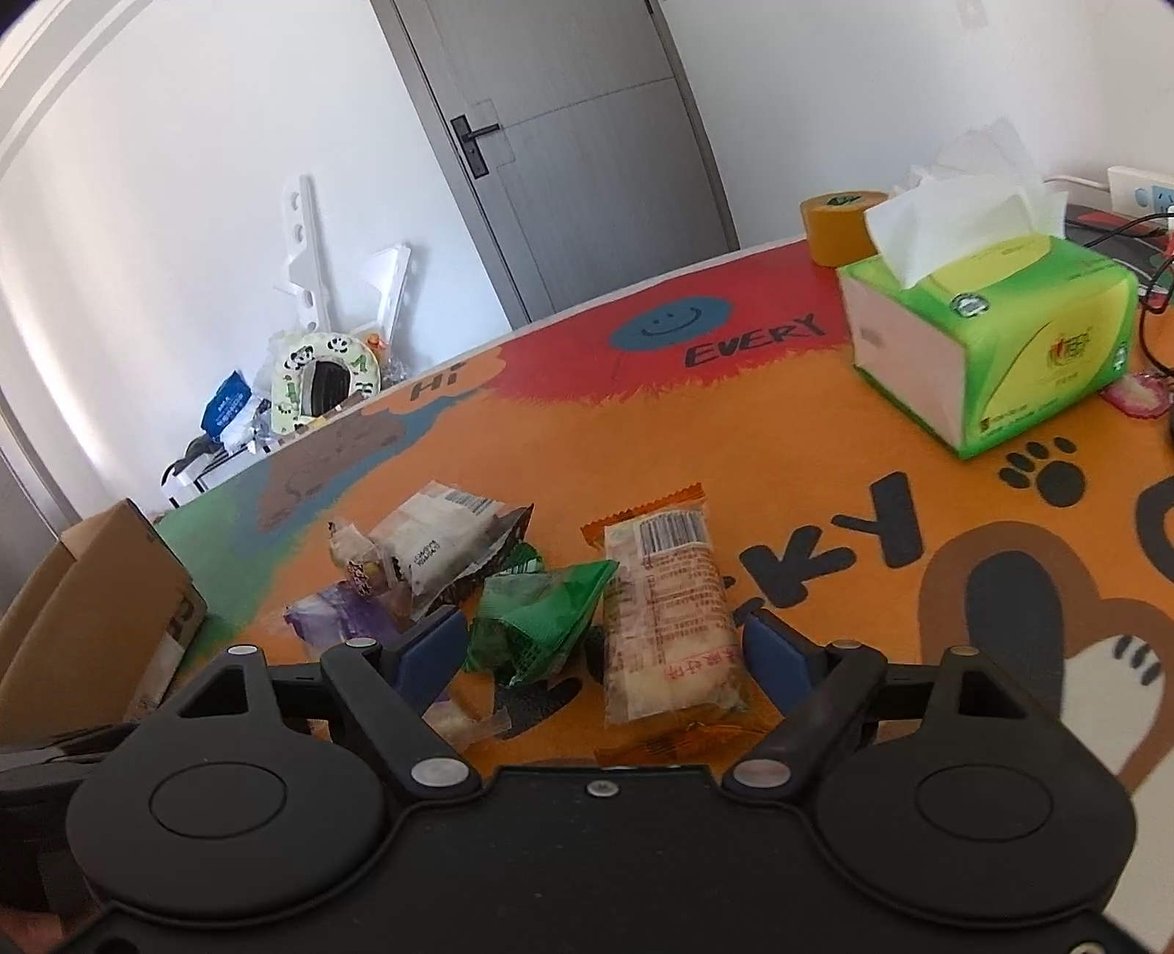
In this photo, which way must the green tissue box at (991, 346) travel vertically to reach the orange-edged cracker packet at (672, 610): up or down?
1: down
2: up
1
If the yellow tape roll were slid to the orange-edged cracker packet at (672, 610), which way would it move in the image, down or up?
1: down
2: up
1
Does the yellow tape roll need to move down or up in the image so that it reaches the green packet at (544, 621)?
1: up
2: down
2
